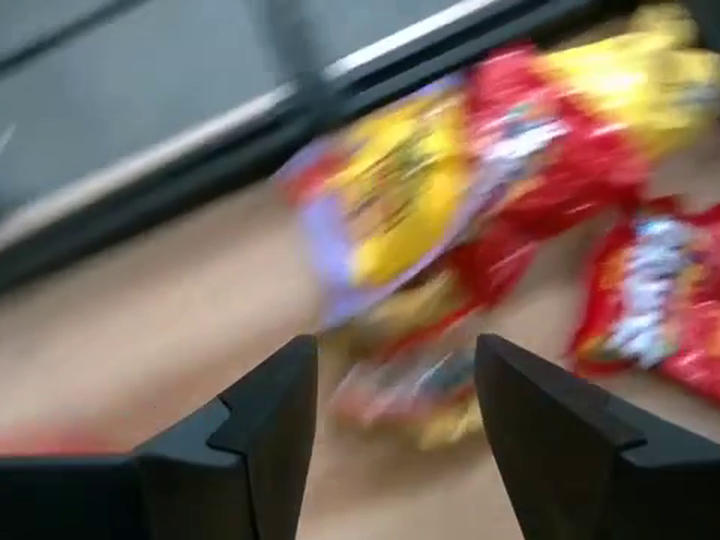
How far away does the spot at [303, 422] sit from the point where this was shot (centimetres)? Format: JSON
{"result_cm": 8.6}

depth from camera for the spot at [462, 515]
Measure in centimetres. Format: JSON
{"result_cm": 17.3}

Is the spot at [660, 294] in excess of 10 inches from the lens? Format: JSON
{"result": false}

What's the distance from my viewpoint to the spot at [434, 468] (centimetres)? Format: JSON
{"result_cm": 17.9}

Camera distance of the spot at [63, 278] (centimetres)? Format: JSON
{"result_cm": 23.3}

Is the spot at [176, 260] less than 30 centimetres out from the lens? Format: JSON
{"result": true}

